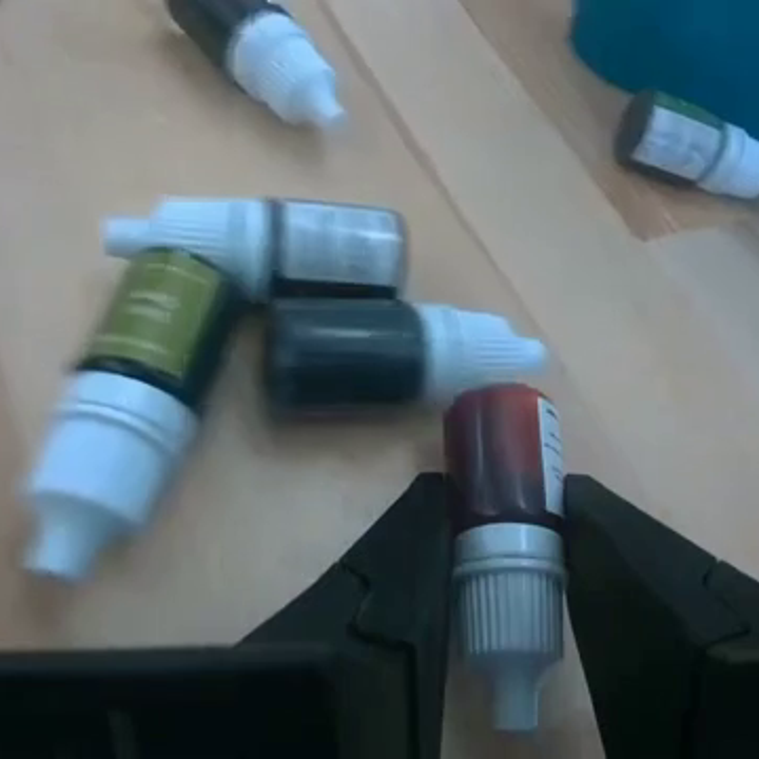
### Ignore everything else; how wide is the printed label at (167, 294) in mm?
12mm.

### Jaw opening for the bottle at (129, 410)?
A: 35mm B: 77mm C: 170mm D: 16mm
D

### How far away from the viewer does the bottle at (129, 410) sit?
A: 53mm B: 138mm C: 86mm
C

### Give me the longest visible dimension of the bottle at (129, 410).
A: 30mm B: 47mm
B

